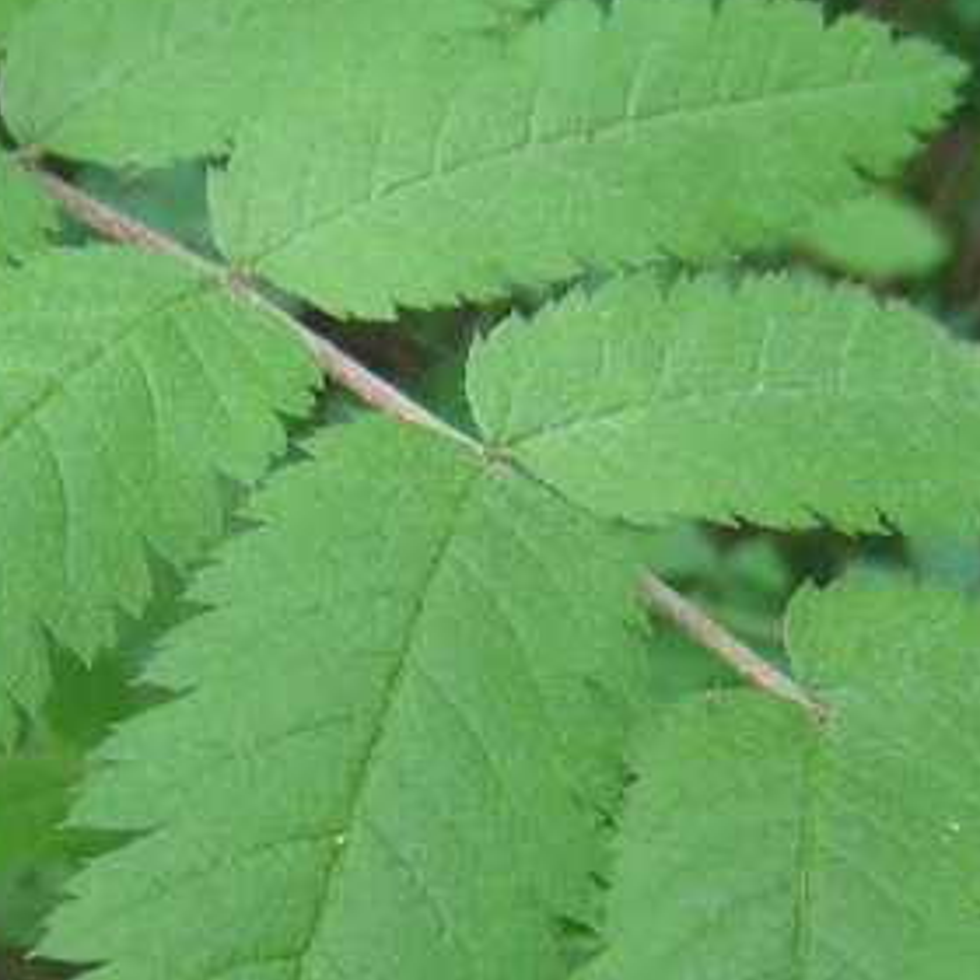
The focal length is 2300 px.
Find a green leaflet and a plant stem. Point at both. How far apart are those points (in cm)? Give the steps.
Green leaflet: pixel (302, 967), depth ≈ 9.9 cm
Plant stem: pixel (404, 414), depth ≈ 11.9 cm
Gap in the image plane ≈ 2.7 cm
Depth gap = 11.9 − 9.9 = 2.0 cm
Straight-line distance = √(gap in the image plane² + depth gap²) = √(2.7² + 2.0²) = 3.4 cm
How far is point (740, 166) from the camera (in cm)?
12.3
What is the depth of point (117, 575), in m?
0.109
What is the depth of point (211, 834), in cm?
10.1
